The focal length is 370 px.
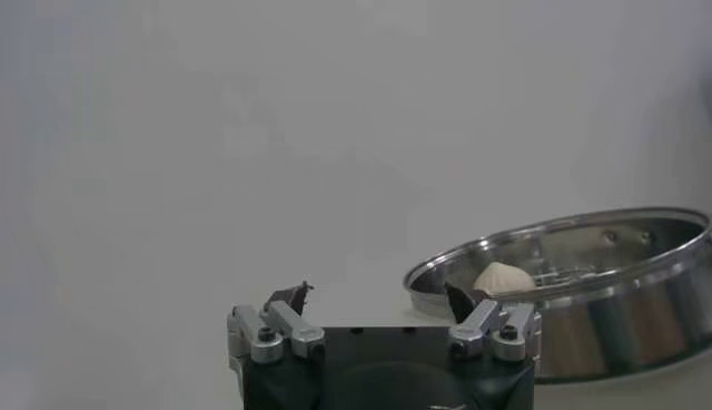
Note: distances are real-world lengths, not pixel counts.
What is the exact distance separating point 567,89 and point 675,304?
22.58 inches

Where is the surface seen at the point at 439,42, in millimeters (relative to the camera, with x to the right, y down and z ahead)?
(155, -309, 690)

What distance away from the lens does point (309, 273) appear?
669mm

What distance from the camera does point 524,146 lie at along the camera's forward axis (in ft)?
2.355

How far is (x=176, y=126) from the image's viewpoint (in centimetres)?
62.7

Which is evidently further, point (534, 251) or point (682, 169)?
point (682, 169)

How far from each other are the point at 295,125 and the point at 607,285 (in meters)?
0.528

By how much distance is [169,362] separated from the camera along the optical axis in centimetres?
64.1

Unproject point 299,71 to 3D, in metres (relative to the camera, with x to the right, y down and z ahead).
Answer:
(-0.104, -0.240, 0.655)

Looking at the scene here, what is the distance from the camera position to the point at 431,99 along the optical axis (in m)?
0.690

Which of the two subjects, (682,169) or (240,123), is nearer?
(240,123)

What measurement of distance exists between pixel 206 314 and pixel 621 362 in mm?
602

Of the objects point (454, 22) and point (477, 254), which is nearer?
point (477, 254)

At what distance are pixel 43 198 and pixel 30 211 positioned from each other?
0.029 metres

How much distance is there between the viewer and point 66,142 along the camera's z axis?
603 millimetres

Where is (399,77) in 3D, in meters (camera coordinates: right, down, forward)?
(0.078, -0.240, 0.681)

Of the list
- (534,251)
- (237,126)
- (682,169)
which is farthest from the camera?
(682,169)

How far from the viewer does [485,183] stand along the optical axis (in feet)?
2.324

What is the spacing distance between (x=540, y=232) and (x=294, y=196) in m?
0.401

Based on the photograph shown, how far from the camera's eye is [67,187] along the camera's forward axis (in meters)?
0.605

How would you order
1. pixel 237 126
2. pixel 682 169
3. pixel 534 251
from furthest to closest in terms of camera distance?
pixel 682 169, pixel 237 126, pixel 534 251

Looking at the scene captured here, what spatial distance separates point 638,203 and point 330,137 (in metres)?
0.649

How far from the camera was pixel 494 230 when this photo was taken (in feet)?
2.345
